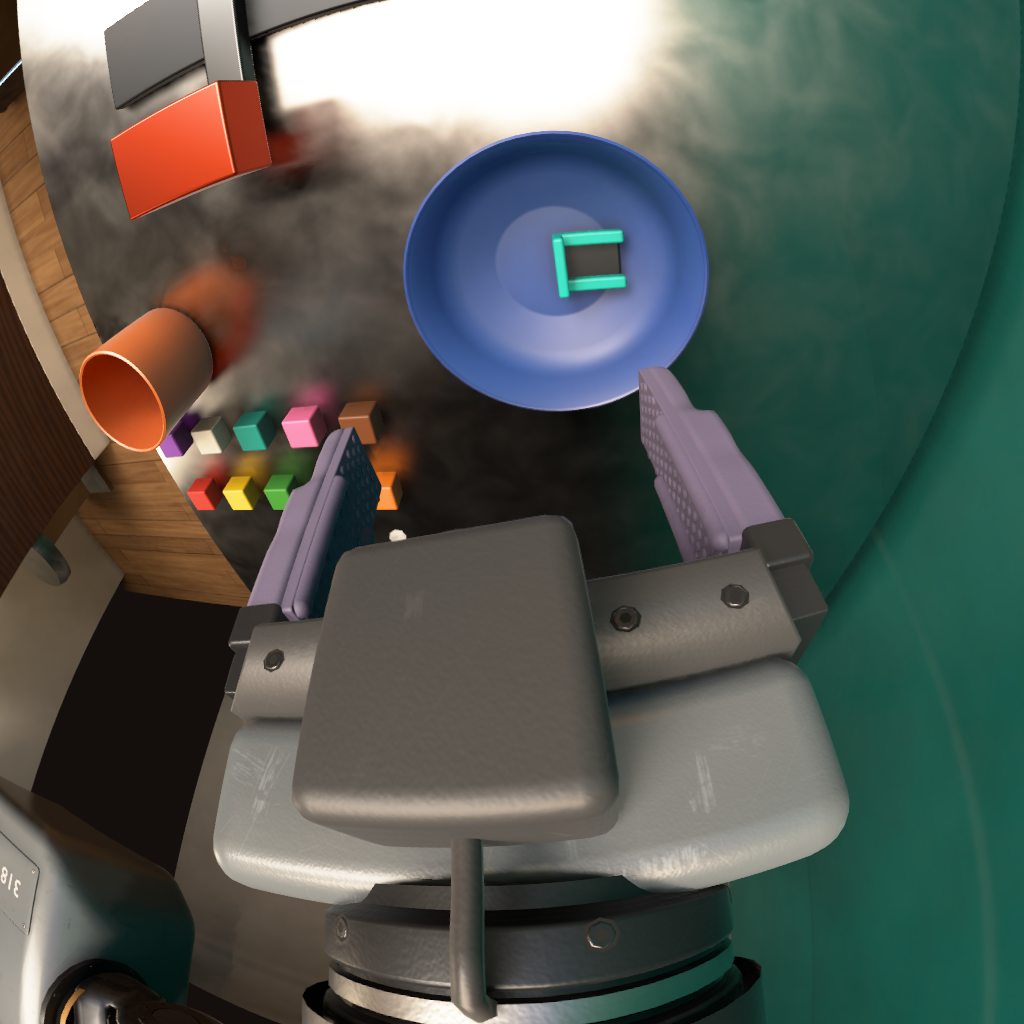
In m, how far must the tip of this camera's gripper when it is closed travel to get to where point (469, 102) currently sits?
0.198

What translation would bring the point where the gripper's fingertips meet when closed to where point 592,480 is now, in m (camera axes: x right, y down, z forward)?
(0.070, 0.002, 0.226)

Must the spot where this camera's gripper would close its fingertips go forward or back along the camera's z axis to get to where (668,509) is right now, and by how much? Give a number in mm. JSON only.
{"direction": "back", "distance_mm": 28}

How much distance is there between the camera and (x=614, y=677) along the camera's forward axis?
62 millimetres

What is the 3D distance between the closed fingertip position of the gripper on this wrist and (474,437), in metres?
0.205

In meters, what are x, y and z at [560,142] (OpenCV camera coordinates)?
(0.023, -0.174, 0.174)

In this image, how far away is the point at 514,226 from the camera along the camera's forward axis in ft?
0.775

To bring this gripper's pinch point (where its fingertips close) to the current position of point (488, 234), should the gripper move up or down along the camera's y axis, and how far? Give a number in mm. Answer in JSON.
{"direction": "up", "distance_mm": 131}

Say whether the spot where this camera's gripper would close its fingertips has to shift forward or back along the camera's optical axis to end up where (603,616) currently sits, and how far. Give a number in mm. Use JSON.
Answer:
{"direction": "back", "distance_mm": 86}

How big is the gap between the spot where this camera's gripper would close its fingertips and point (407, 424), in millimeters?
214

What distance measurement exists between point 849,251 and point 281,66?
0.369 m

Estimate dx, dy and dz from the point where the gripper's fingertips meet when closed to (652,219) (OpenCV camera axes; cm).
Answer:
(8.1, -13.3, 6.1)

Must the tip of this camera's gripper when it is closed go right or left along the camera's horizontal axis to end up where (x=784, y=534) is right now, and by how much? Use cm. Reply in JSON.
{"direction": "right", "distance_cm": 5.8}

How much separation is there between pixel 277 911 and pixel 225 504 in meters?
3.717

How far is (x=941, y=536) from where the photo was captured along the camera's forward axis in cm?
31.6

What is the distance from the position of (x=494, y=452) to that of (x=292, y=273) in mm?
202

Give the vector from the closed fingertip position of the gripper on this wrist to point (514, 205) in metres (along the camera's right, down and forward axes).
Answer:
(0.005, -0.143, 0.069)

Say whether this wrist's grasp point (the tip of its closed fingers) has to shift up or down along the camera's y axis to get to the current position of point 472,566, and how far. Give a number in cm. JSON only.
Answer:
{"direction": "down", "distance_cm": 3.4}

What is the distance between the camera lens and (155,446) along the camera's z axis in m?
0.278

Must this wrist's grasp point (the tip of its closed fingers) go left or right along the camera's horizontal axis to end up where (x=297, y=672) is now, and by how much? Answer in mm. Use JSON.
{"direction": "left", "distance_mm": 33}
